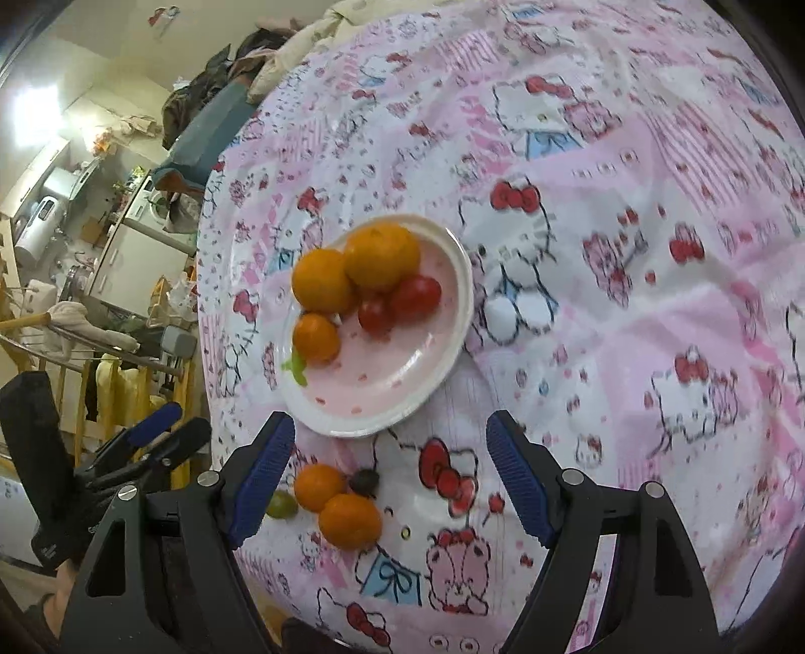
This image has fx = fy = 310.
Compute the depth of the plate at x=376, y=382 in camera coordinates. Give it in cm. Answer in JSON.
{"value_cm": 24.6}
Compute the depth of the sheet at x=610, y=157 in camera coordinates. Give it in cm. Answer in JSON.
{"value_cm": 16.2}
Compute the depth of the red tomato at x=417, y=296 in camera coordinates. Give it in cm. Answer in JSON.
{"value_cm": 22.5}
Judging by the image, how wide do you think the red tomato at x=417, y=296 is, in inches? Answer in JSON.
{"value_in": 1.6}
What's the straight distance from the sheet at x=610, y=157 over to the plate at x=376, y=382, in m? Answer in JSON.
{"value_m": 0.262}
